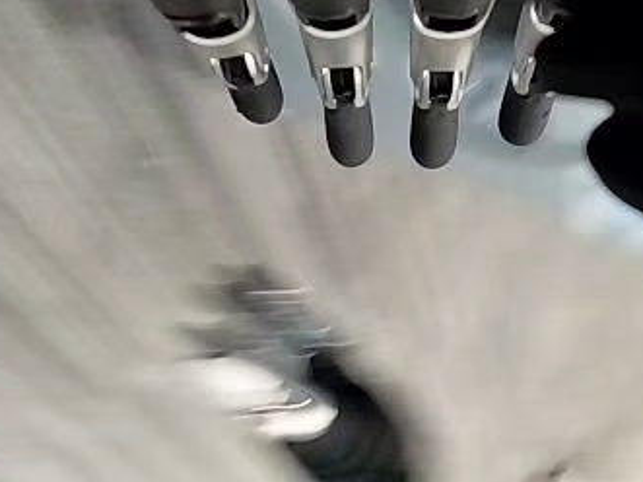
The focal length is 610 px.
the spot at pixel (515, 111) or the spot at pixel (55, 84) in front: the spot at pixel (515, 111)
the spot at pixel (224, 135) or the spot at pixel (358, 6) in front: the spot at pixel (358, 6)
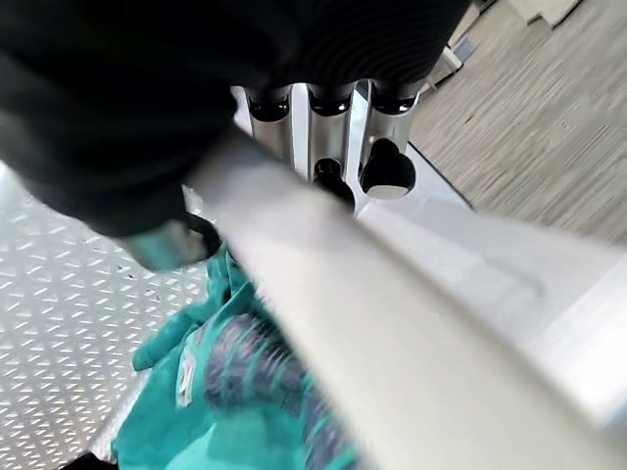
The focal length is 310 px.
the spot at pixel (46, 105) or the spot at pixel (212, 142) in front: the spot at pixel (46, 105)
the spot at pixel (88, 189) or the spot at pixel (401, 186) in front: the spot at pixel (88, 189)
